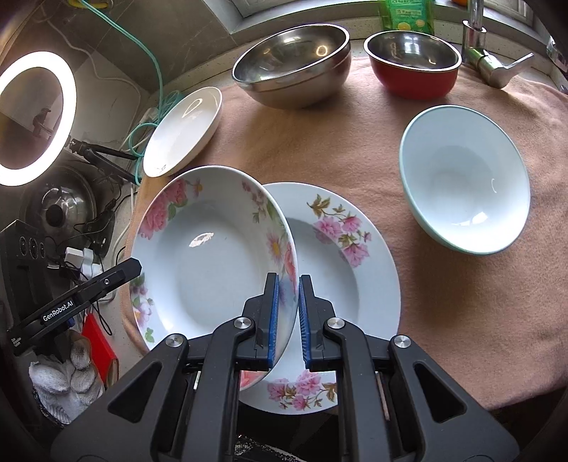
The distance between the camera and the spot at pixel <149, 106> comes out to 48.2 centimetres.
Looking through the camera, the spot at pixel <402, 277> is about 15.4 centimetres away.
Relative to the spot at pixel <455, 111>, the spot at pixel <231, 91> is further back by 20.8 centimetres.
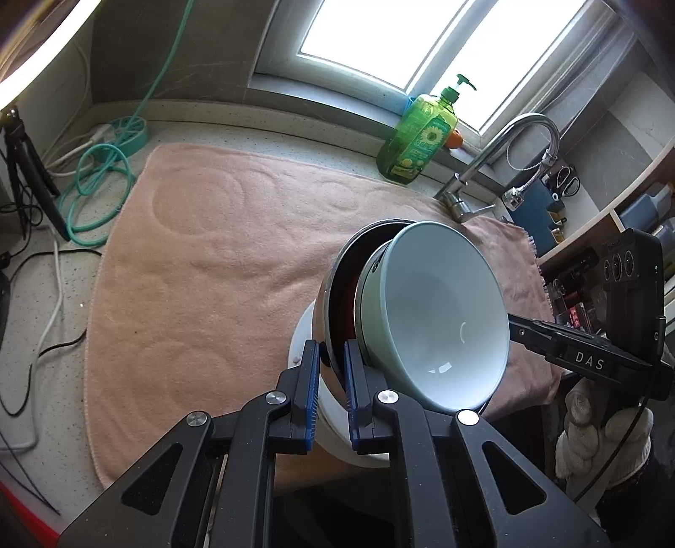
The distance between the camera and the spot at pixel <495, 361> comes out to 13.1 centimetres.
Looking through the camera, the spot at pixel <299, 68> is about 40.7 centimetres away.
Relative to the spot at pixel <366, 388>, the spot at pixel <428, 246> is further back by 5.2 centimetres.
